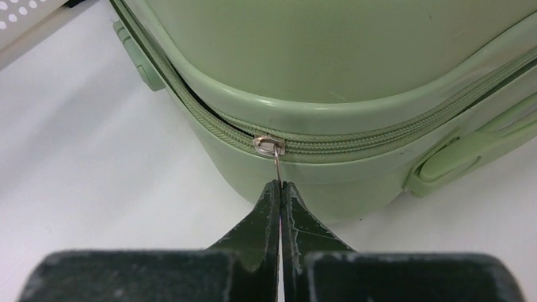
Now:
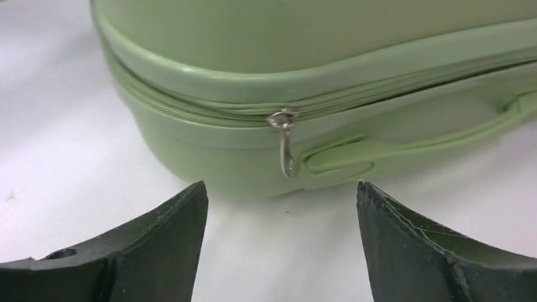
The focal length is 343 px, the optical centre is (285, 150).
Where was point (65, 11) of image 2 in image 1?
[82, 54]
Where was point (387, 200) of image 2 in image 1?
on the gripper
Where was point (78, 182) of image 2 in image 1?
[147, 229]
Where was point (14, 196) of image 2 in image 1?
hidden
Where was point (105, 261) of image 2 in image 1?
on the gripper
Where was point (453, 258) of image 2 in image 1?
on the gripper
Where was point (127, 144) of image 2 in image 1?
[183, 180]
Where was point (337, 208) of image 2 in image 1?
[414, 205]
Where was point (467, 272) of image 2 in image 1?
on the gripper
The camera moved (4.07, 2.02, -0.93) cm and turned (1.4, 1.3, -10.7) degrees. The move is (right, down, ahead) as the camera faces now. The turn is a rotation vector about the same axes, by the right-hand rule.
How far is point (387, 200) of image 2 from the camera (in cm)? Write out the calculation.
Match in image 1: it moves with the camera, so can't triangulate
Depth ≈ 11.6 cm
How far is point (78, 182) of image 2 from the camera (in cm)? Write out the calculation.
Match in image 1: (147, 229)
Lens distortion: small
Corrected for the turn = (147, 229) rotated by (-1.4, -1.3, 10.7) degrees = (124, 210)
Parallax in x = 124 − 78 = 46 px
Pixels from centre = 124 − 285 = -161 px
Depth = (focal length × move right − pixels from centre × move ahead) / parallax = (343 × 4.07 − (-161) × (-0.93)) / 46 = (1396.01 − 149.73) / 46 = 1246.28 / 46 = 27.1 cm
